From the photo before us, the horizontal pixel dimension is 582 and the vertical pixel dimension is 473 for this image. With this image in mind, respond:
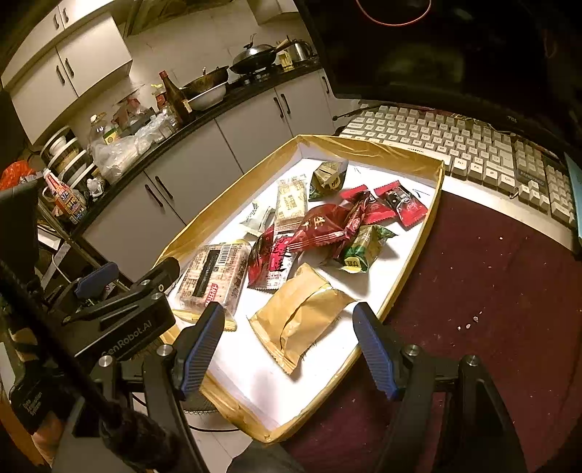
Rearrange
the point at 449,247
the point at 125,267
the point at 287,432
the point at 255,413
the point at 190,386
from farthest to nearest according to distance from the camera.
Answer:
the point at 125,267, the point at 449,247, the point at 255,413, the point at 287,432, the point at 190,386

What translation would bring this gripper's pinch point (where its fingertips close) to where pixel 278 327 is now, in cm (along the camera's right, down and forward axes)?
(-0.9, 2.1, 2.5)

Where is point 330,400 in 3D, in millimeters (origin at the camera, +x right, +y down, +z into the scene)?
(30, 111, 133)

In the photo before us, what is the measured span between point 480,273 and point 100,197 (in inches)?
42.07

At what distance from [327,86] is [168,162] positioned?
105.4 cm

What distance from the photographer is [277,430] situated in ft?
0.325

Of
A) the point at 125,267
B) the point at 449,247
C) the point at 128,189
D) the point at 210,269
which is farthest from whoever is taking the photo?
the point at 125,267

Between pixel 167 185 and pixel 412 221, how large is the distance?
2.986 feet

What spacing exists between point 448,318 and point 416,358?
0.371ft

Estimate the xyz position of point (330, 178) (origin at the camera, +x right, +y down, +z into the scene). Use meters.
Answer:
(0.044, -0.074, 0.231)

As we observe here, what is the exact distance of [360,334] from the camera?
100mm

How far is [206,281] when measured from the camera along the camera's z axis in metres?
0.214

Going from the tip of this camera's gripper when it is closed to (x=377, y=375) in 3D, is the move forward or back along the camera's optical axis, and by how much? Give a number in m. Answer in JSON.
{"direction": "back", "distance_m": 0.056}

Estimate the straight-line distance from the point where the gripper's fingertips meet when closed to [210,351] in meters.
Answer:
0.055

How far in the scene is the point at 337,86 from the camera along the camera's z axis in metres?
0.362

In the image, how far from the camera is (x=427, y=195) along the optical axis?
223 mm

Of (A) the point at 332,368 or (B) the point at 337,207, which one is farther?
(B) the point at 337,207

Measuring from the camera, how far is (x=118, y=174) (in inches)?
26.09

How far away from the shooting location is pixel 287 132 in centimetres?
111.9

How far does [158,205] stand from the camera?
821 millimetres

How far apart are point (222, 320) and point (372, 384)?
0.378 ft

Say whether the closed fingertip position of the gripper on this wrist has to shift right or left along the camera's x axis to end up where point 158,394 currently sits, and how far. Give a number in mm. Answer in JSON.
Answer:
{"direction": "left", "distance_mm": 42}

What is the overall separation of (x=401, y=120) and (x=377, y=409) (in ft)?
1.226

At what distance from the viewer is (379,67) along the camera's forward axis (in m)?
0.270

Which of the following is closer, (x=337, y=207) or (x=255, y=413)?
(x=255, y=413)

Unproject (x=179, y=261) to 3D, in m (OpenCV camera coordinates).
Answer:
(-0.135, 0.018, 0.253)
